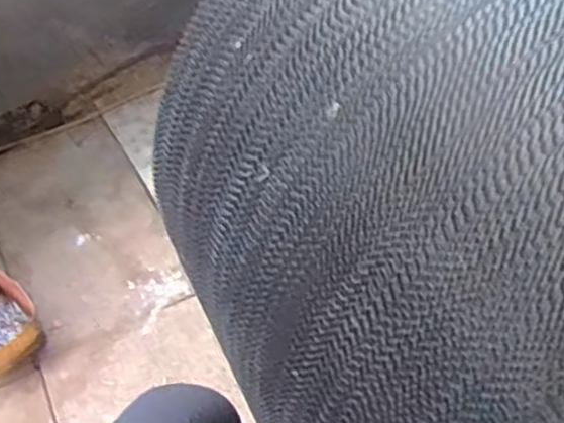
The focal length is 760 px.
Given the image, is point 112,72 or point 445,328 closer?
point 445,328

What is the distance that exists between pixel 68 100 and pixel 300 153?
1.04 metres

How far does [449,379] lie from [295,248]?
158 millimetres

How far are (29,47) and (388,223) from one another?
1125 millimetres

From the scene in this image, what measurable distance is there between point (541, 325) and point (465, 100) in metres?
0.15

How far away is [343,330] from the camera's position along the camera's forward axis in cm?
48.5

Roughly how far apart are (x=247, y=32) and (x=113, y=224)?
0.75 meters

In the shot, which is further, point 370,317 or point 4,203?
point 4,203

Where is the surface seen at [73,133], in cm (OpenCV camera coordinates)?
(-39.4, -14.7, 142.6)

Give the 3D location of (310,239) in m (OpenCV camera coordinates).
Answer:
(0.019, 0.020, 0.524)

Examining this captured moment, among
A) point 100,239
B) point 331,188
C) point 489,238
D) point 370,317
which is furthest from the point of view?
point 100,239

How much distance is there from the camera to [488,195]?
435 millimetres

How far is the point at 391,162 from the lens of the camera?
48.6cm

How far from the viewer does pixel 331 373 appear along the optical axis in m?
0.49

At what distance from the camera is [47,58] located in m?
1.43

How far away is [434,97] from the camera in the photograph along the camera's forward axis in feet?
1.60

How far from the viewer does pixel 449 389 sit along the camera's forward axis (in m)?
0.42

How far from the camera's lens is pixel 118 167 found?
4.543 feet

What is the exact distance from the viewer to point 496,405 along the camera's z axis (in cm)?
39.6

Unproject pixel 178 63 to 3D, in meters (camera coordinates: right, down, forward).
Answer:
(-0.094, -0.134, 0.687)

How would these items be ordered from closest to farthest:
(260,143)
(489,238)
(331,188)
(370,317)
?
1. (489,238)
2. (370,317)
3. (331,188)
4. (260,143)

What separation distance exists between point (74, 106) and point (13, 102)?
0.11 metres
